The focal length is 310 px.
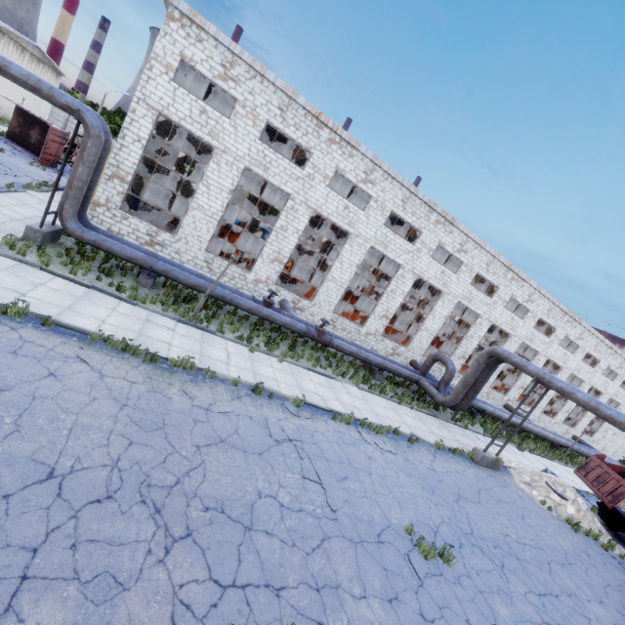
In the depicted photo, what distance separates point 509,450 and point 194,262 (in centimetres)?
2274

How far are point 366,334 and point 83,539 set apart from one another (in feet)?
65.2

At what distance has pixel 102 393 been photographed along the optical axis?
6922 mm

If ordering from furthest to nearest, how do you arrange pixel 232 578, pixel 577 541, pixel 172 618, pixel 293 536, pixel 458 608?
1. pixel 577 541
2. pixel 458 608
3. pixel 293 536
4. pixel 232 578
5. pixel 172 618

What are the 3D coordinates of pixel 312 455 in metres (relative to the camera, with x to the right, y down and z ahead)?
(0.01, 4.02, 8.78)

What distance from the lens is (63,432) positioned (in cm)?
564

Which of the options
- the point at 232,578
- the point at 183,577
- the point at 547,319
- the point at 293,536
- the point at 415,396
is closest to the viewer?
the point at 183,577

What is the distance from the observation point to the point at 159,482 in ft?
18.7

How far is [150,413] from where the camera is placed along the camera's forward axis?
7.12 meters

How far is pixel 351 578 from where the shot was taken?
597cm

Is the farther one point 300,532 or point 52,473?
point 300,532

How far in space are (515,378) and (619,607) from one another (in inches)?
908

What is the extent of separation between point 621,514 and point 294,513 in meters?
17.7

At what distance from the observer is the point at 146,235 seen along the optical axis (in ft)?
54.5

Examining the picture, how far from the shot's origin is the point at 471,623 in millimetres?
6473

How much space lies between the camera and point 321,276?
58.8 m

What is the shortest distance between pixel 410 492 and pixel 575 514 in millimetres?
11113

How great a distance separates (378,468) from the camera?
10.0m

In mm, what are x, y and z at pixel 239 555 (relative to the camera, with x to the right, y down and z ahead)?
(-1230, 4104, 5285)

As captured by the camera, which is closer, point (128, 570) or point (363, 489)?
point (128, 570)

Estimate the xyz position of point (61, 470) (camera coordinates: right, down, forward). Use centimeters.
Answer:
(-405, 254, 504)

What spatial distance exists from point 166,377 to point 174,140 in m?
25.6
